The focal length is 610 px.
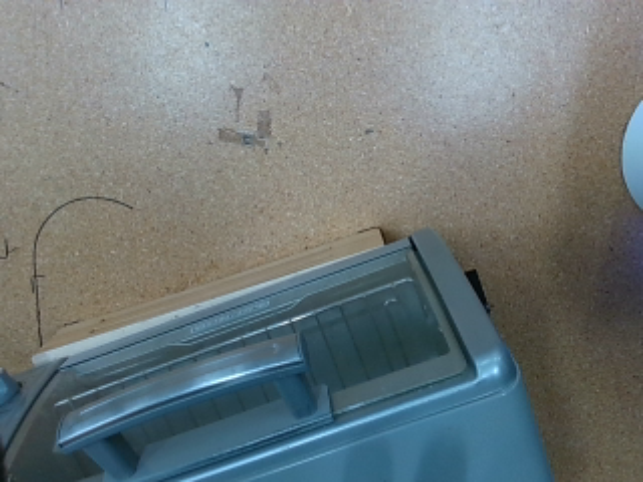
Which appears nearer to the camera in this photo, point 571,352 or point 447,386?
point 447,386

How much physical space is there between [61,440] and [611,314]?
466mm

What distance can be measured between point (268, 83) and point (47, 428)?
310 mm

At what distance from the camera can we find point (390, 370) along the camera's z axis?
0.43 metres

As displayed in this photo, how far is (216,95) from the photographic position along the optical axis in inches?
20.28

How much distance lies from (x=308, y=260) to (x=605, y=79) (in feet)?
0.95

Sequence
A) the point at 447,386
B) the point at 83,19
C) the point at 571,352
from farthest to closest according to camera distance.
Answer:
1. the point at 571,352
2. the point at 83,19
3. the point at 447,386

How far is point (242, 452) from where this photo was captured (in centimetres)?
32.3

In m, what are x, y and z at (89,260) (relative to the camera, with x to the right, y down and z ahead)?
(-0.215, 0.018, 0.548)

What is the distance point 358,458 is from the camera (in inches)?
12.58

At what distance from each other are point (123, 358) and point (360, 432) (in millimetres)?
238

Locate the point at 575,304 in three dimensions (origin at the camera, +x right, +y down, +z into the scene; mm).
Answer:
(221, 58, 560)

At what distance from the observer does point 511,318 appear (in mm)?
563

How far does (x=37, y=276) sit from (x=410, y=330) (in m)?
0.34

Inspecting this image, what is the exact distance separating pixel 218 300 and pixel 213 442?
0.567 ft

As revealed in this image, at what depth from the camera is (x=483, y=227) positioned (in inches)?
21.36

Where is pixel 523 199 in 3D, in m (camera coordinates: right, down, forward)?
(0.167, -0.035, 0.536)

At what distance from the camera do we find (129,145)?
52.5 cm

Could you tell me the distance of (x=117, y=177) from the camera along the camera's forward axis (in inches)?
20.92

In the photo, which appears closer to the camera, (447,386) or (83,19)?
(447,386)

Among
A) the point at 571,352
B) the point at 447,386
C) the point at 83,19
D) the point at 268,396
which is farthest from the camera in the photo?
the point at 571,352

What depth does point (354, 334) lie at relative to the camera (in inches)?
16.88
